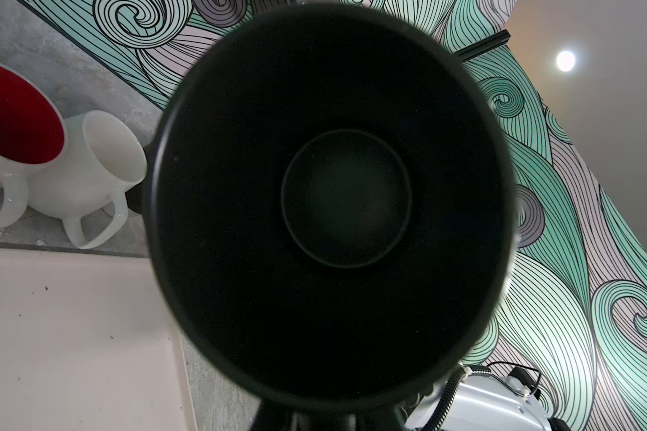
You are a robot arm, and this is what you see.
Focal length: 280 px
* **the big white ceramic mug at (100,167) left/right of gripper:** left
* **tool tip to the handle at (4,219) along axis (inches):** 4.9
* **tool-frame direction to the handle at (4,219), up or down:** down
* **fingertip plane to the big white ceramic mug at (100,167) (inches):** 7.9
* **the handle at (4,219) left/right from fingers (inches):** left 9.5
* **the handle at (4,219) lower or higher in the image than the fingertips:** higher
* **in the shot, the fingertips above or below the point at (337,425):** above
